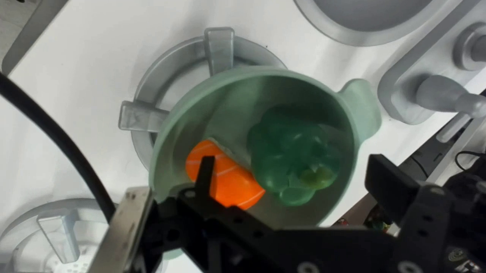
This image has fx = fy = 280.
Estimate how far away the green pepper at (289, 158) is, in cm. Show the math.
True size ≈ 4.7 cm
Endpoints: (263, 188), (320, 124)
Size in the image = sqrt((320 - 263)^2 + (188 - 124)^2) = 86 px
Depth = focal length * true size / size in the image = 280 * 4.7 / 86 = 15.3 cm
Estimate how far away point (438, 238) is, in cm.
8.2
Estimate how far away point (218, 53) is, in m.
0.174
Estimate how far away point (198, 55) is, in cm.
18.3
